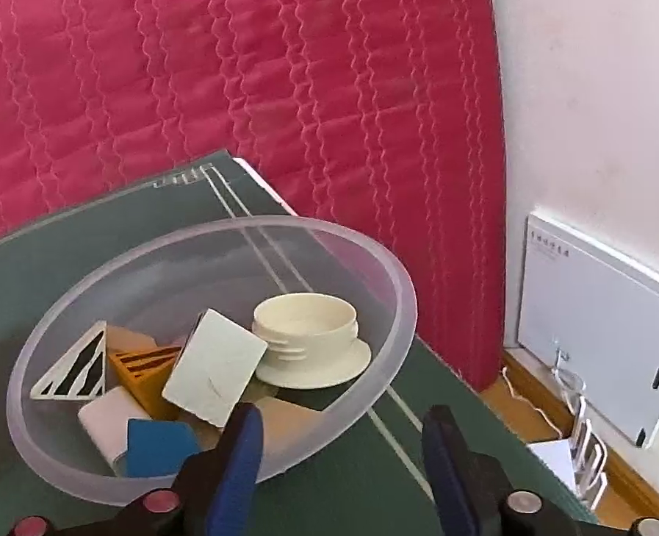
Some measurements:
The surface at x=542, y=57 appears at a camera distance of 66.2cm.
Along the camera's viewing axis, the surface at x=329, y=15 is 61.0cm out.
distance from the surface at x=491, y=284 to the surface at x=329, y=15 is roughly 63.8cm
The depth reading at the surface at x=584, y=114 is 63.0cm.
